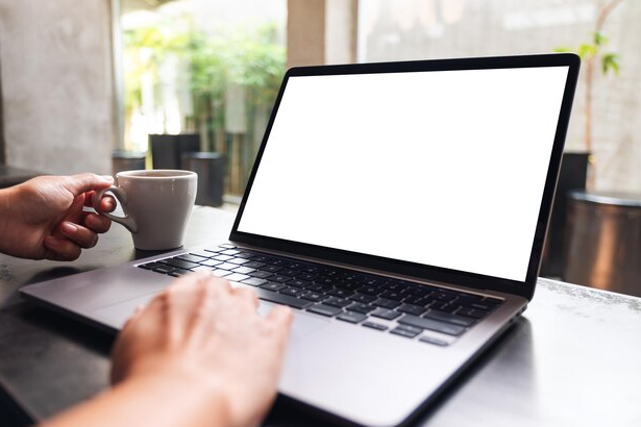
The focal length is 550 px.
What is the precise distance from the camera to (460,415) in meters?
0.35

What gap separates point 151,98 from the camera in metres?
5.11

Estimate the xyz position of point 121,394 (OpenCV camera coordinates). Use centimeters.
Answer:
(-11, 10, 29)

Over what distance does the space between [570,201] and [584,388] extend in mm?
2060

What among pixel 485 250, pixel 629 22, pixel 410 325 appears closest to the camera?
pixel 410 325

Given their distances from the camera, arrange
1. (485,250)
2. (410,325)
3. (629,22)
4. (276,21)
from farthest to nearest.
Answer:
(276,21) > (629,22) > (485,250) > (410,325)

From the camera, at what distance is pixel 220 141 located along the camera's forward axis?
177 inches

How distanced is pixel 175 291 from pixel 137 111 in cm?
537

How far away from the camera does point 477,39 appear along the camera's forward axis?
299 centimetres

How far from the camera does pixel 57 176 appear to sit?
0.79 m

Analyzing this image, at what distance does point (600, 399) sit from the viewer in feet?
1.24

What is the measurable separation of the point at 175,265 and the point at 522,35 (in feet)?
9.09

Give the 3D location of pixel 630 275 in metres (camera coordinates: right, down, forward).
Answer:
(1.22, 0.24, 2.14)

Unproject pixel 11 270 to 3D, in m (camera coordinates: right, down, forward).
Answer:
(-0.39, 0.07, 0.68)

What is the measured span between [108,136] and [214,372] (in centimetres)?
287

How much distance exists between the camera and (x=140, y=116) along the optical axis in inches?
210

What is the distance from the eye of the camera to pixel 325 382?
36cm

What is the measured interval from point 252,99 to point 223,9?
0.74 meters

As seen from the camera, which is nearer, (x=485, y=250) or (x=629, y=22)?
(x=485, y=250)

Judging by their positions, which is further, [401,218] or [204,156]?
[204,156]

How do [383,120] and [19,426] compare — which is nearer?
[19,426]

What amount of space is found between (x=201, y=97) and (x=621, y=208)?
339 cm

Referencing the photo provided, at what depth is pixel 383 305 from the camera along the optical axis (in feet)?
1.62
